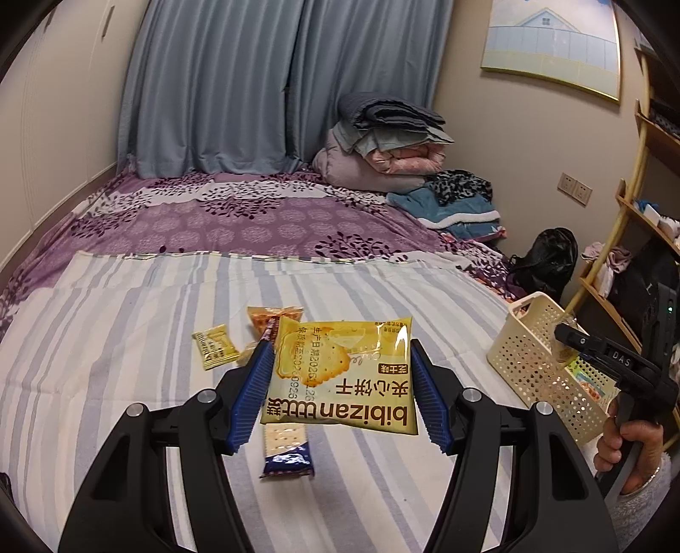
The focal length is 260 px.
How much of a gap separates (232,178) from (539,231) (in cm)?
150.9

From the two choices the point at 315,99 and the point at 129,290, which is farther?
the point at 315,99

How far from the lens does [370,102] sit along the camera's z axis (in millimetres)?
1015

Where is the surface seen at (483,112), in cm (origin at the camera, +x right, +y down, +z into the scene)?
(84.1, -96.5, 110.8)

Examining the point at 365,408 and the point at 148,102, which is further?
the point at 148,102

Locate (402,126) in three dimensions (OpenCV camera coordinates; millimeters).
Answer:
(314, -734, 1078)

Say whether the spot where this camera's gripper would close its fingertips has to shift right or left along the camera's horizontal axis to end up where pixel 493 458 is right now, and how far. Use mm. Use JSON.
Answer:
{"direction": "right", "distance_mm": 38}

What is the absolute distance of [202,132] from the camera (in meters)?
1.055

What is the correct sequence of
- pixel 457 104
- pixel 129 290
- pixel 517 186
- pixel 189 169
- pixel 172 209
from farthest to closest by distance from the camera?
1. pixel 457 104
2. pixel 189 169
3. pixel 517 186
4. pixel 172 209
5. pixel 129 290

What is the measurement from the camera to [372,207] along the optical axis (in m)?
1.104

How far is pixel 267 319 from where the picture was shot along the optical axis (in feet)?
1.108

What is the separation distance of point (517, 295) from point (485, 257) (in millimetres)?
254

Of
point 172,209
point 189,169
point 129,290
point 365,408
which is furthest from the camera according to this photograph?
point 189,169

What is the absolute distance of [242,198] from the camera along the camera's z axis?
976 mm

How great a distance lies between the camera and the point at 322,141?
1415 millimetres

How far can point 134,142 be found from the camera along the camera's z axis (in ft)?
3.003

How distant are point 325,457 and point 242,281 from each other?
0.355 metres

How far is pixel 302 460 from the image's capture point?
0.209m

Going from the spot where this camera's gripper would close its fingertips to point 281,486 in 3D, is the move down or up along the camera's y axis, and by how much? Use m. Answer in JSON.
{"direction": "down", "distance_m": 0.168}

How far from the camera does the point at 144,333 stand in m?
0.314

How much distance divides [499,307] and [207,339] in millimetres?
604

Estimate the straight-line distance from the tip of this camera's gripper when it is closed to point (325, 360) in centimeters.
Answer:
2.8

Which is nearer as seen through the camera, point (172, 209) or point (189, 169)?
point (172, 209)

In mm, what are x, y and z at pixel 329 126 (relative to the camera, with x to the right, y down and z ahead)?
(-48, -913, 1378)

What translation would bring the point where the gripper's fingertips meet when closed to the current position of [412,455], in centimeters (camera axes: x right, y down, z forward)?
(8.5, 16.5, 10.9)

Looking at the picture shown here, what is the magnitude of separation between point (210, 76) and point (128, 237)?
91.1 cm

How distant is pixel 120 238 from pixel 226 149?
0.818 metres
